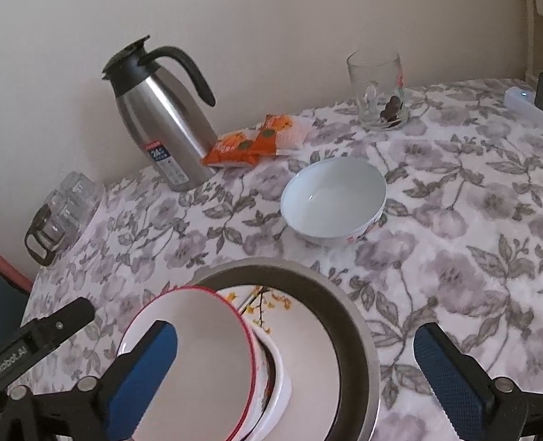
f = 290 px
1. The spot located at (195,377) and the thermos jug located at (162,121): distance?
38.3cm
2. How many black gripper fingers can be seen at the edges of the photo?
There are two black gripper fingers.
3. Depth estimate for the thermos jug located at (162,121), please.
41.1cm
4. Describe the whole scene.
A table with a grey and white floral cover holds a large metal bowl with white dishes inside it, one of them a bowl with a red rim. Behind it are a white bowl, a steel jug with a black handle and lid, orange packets and clear glassware. Black gripper fingers reach in from the left and right, and a plain pale wall is in the background.
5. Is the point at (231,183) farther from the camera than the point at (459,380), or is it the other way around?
The point at (231,183)
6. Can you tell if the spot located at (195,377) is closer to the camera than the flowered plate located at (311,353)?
Yes
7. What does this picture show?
It shows a robot gripper over a floral-covered table with dishes in a metal bowl, a separate white bowl, a steel jug, orange packets and glassware.
